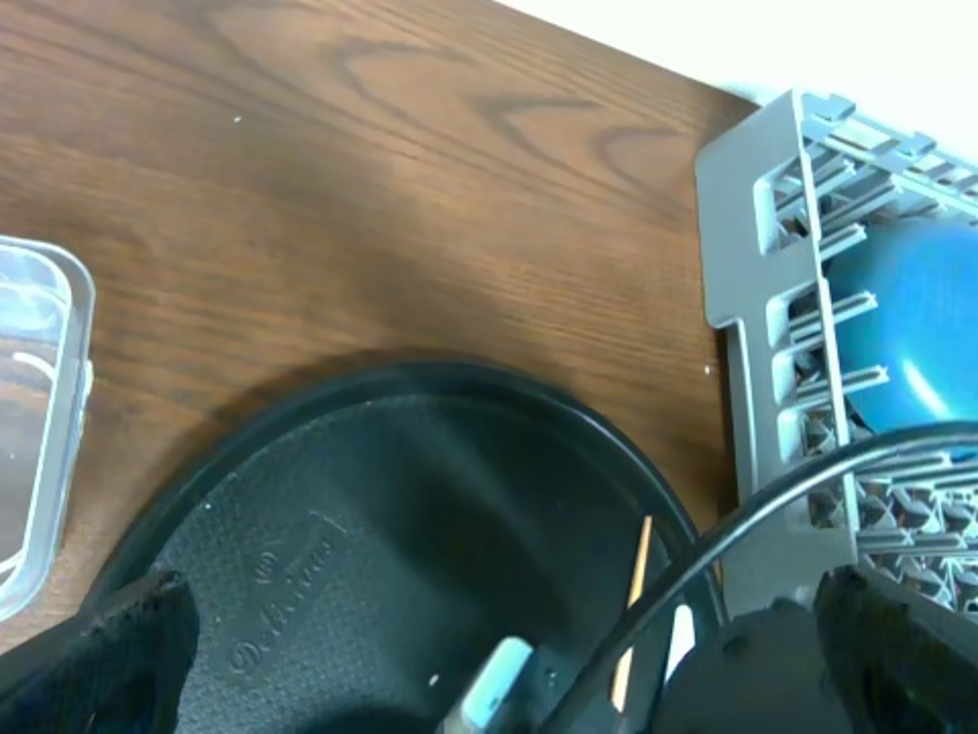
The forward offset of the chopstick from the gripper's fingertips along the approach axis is twenty-six centimetres.
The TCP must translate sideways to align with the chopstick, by eight centimetres to the right.
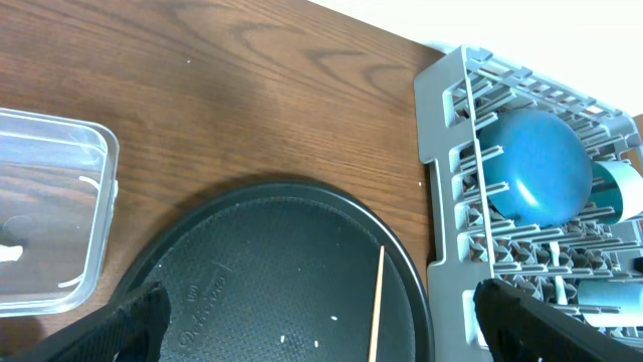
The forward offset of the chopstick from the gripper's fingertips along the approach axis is twenty-six centimetres.
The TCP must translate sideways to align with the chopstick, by seven centimetres to the right.
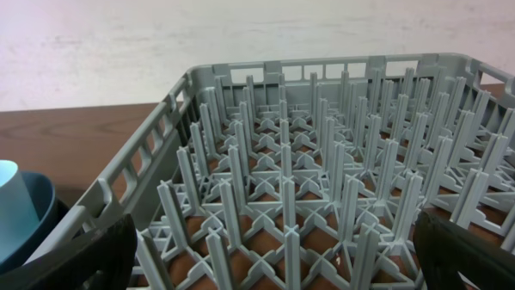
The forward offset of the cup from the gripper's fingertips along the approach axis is fifteen centimetres.
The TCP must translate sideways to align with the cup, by twenty-six centimetres to the left.
